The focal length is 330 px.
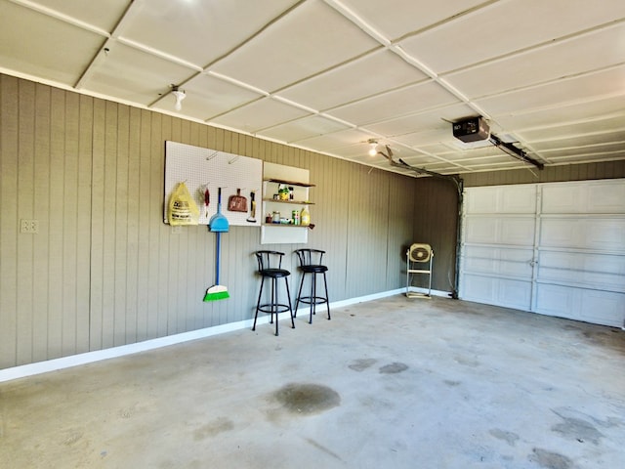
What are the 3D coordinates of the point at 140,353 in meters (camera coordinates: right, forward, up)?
(-1.79, 3.45, -1.24)

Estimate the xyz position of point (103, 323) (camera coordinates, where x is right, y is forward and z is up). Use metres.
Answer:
(-2.06, 3.26, -0.88)

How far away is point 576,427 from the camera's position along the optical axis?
2389 mm

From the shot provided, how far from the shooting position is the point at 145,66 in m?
2.49

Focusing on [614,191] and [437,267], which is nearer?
[614,191]

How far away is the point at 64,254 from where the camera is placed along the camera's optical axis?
119 inches

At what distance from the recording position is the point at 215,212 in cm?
402

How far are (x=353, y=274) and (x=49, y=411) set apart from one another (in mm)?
4451

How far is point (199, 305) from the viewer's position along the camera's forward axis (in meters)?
3.97

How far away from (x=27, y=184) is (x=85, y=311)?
4.05 feet

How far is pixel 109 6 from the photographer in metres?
1.79

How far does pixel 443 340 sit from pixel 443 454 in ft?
7.41

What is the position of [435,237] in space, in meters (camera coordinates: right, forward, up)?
(2.61, 7.04, -0.07)

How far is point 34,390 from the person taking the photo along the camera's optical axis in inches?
104

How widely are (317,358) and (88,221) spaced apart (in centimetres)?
263

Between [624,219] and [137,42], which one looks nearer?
[137,42]

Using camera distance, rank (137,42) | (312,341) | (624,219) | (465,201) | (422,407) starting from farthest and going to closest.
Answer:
(465,201), (624,219), (312,341), (422,407), (137,42)

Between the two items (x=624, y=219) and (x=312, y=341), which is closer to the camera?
(x=312, y=341)

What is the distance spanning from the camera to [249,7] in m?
1.76

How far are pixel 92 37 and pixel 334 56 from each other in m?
1.56

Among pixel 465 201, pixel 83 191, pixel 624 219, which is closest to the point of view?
pixel 83 191

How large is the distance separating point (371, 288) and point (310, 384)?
3669mm

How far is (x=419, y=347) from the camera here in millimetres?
3898
